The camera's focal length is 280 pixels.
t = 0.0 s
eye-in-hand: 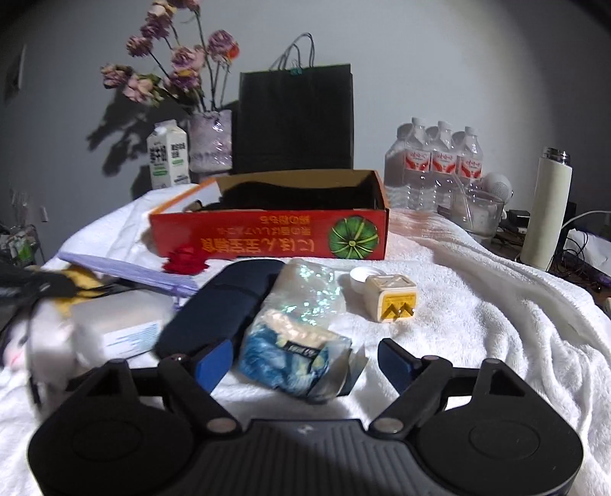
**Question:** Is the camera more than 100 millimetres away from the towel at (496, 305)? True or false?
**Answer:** True

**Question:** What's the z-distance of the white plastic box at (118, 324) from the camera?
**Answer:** ~174 millimetres

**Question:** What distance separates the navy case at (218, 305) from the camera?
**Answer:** ~210 millimetres

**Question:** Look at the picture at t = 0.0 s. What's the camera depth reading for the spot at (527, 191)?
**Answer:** ~524 millimetres

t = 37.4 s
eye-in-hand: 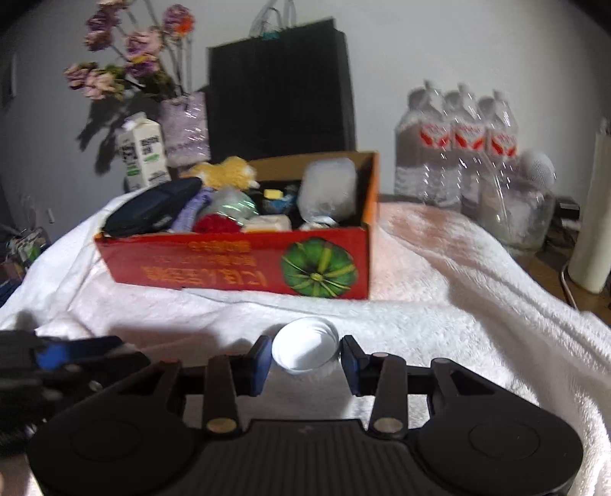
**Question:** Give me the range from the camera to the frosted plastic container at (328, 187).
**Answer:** ~311 millimetres

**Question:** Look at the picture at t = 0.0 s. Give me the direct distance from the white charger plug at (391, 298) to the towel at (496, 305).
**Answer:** ~126 millimetres

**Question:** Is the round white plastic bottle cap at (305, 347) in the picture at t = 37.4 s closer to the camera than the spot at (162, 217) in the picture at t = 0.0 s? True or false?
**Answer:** True

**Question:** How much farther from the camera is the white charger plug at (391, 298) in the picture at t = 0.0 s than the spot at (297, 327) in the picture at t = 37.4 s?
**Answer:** 85 millimetres

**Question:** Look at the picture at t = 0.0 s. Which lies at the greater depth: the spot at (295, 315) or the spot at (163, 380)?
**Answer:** The spot at (295, 315)

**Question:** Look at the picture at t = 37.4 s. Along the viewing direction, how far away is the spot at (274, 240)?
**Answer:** ~201 millimetres

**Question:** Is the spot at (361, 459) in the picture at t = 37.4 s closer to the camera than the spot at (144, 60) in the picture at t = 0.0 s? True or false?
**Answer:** True

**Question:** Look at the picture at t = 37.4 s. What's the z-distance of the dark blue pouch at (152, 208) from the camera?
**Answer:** ~258 millimetres

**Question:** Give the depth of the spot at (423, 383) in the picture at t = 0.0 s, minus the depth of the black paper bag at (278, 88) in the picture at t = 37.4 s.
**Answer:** -310 millimetres

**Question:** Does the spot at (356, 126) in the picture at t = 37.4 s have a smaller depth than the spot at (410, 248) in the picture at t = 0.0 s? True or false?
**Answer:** False

